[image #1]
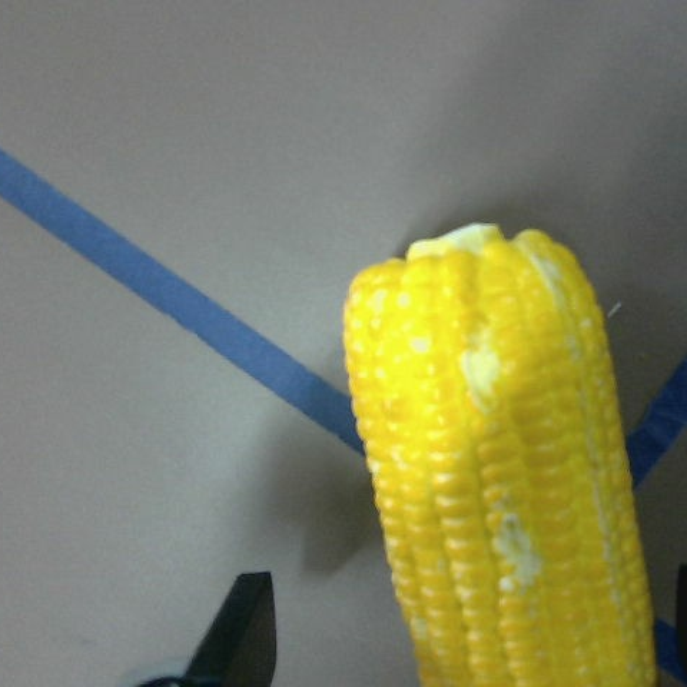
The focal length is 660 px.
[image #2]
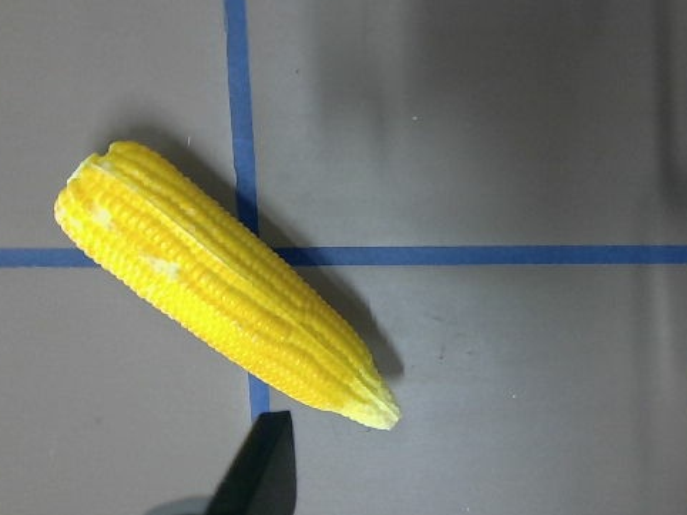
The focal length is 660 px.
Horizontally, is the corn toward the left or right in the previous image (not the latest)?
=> right
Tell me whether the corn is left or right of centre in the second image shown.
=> left
